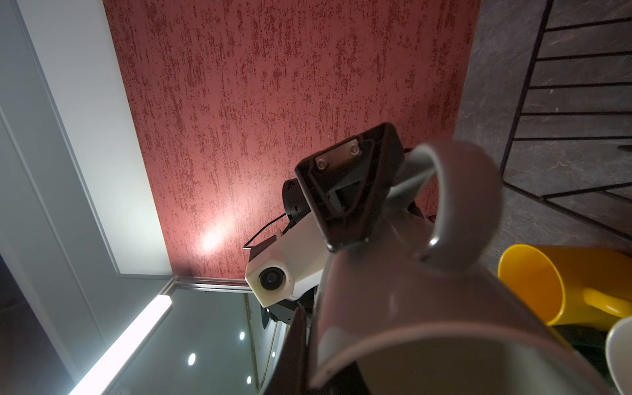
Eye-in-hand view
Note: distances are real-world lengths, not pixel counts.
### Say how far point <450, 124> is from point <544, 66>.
29.9 cm.

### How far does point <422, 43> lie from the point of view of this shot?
56.9 cm.

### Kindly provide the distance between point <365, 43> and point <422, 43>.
14.6 cm.

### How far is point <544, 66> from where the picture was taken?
33.5 cm.

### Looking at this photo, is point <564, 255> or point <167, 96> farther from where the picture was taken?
Point <167, 96>.

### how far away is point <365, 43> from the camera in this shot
57.8 cm.

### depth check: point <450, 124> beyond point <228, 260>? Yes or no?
No.

